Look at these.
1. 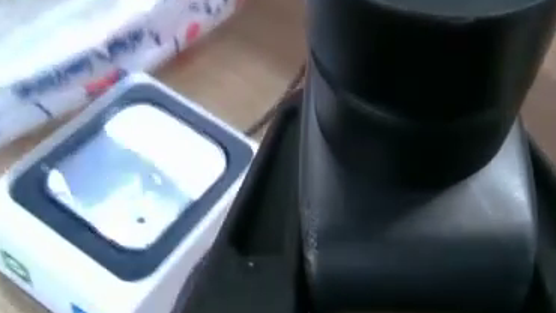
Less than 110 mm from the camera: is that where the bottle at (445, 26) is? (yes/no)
yes
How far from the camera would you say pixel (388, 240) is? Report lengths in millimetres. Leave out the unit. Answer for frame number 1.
78
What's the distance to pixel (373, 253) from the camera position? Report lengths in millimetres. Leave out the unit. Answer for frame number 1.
78
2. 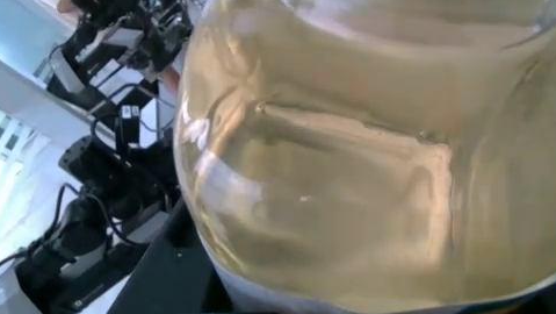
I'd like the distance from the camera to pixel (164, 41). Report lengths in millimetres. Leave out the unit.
1359
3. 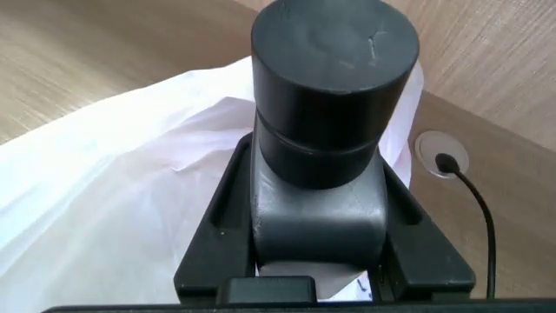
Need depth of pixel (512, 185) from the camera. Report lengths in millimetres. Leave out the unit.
324
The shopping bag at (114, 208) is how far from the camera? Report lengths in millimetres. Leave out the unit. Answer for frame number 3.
227
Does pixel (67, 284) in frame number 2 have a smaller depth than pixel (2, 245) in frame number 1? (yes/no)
no
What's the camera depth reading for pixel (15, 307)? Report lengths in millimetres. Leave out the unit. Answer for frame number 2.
588
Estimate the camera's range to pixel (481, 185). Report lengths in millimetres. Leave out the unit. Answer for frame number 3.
322
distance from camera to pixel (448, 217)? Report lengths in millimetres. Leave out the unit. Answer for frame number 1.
77
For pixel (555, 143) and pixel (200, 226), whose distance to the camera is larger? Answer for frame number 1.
pixel (555, 143)
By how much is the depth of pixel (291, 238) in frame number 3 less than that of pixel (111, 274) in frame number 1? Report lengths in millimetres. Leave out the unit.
156
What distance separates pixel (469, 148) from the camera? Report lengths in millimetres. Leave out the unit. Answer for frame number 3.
342
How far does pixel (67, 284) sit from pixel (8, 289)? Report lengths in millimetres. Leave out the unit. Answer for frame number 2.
73
